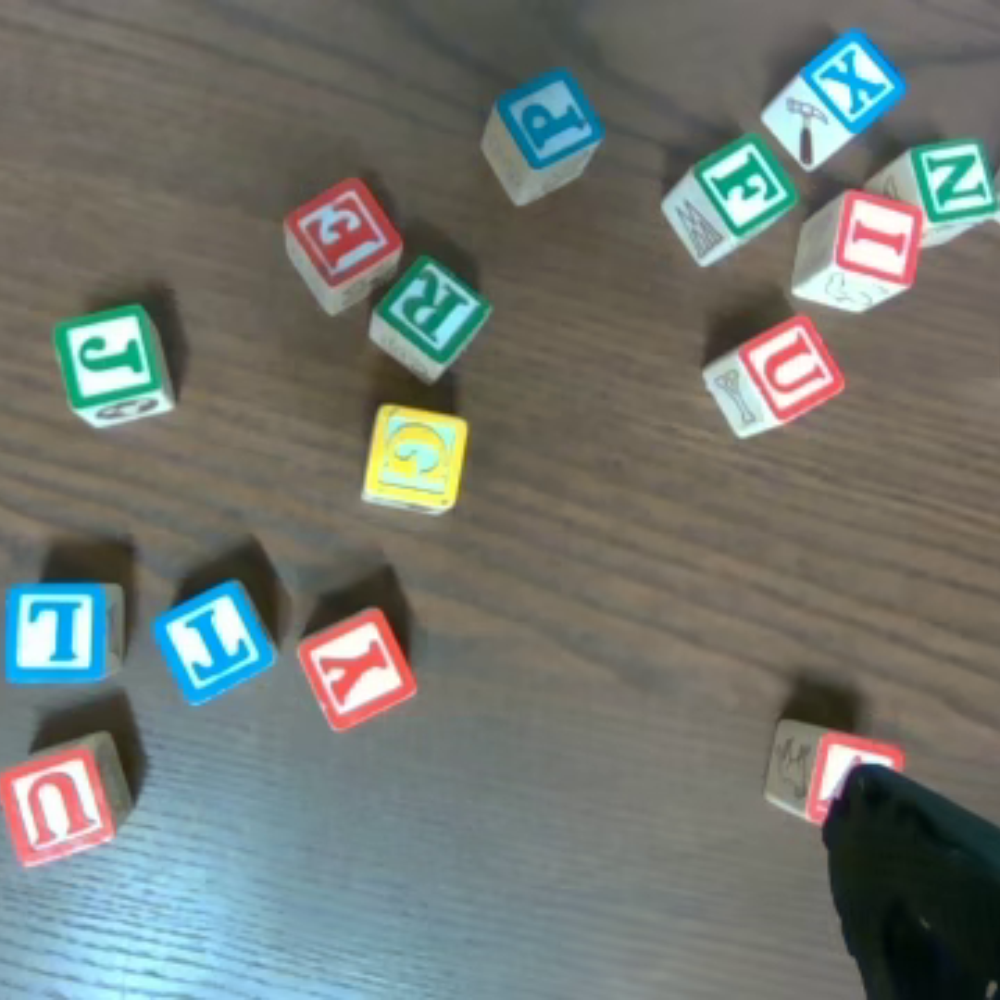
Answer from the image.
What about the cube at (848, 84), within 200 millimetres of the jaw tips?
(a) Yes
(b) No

b

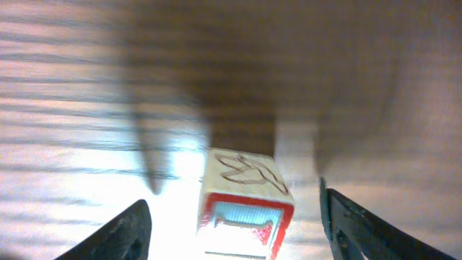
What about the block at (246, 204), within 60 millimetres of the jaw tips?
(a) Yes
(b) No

a

